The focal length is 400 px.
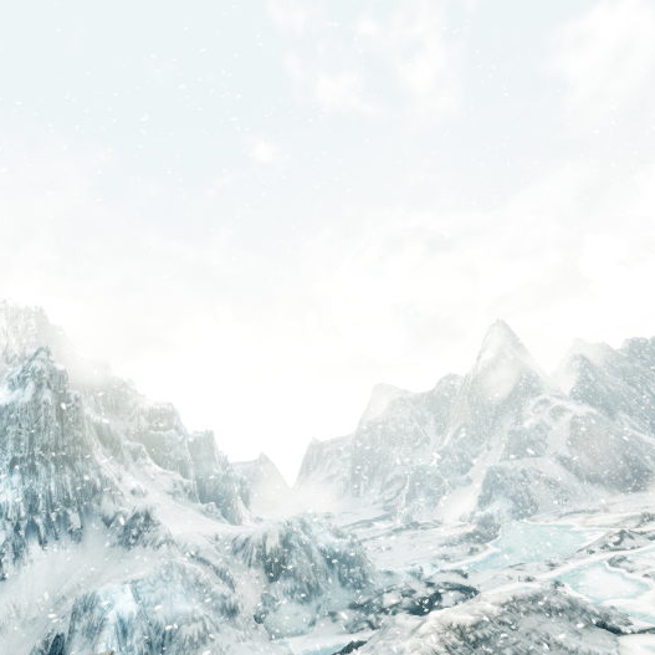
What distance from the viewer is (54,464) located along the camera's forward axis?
84.4 ft

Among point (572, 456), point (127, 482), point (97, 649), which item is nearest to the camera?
point (97, 649)

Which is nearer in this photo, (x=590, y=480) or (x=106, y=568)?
(x=106, y=568)

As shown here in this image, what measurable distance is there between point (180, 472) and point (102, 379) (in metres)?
15.0

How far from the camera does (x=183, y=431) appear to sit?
4513cm

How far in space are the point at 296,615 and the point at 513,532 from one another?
26851mm

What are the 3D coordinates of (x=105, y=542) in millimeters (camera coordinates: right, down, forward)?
(-12819, 12474, 23947)

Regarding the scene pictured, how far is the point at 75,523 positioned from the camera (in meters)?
23.9

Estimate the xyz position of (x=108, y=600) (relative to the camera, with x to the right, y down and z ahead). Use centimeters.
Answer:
(-886, 1115, 1690)

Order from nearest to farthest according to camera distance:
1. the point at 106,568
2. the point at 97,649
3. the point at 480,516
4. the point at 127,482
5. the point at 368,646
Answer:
the point at 97,649, the point at 368,646, the point at 106,568, the point at 127,482, the point at 480,516

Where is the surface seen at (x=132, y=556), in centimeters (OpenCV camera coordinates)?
(-1040, 1228, 2213)

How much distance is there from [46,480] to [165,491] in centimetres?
1116

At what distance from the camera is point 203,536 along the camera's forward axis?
90.0 ft

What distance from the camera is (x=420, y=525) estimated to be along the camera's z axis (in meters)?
47.1

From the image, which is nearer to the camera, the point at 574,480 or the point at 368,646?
the point at 368,646

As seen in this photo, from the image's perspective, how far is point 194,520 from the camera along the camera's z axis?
30.9m

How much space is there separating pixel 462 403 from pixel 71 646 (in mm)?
71528

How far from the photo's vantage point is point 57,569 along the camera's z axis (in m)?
21.6

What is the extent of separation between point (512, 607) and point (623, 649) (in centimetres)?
358

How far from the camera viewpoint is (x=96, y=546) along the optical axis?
23.6 metres

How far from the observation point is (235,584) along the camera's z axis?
2270cm

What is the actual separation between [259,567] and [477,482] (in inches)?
1662

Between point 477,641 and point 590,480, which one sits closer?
point 477,641
